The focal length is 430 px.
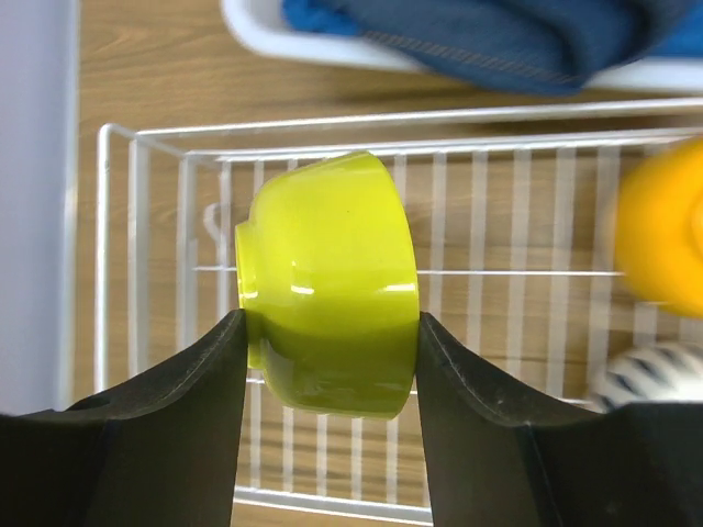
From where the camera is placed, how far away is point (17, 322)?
0.404 m

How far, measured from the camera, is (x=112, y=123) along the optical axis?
1.279ft

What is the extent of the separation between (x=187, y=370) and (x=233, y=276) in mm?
287

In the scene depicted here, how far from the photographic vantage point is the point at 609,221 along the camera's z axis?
1.016 ft

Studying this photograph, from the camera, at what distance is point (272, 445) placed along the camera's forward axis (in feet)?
1.222

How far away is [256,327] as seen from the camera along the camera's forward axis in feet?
0.469

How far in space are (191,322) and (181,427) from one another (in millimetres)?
322

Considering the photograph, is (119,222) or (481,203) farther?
(119,222)

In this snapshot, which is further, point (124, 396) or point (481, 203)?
point (481, 203)

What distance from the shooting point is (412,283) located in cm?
13.2

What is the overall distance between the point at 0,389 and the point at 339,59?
427mm

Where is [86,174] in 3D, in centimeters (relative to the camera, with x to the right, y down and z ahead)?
(-25.1, -8.9, 39.9)

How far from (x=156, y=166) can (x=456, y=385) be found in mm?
375

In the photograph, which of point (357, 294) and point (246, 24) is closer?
point (357, 294)

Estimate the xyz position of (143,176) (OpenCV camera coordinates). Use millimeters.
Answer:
(-189, -83, 382)

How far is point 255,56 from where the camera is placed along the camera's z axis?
14.09 inches

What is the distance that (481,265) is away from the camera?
32.9cm
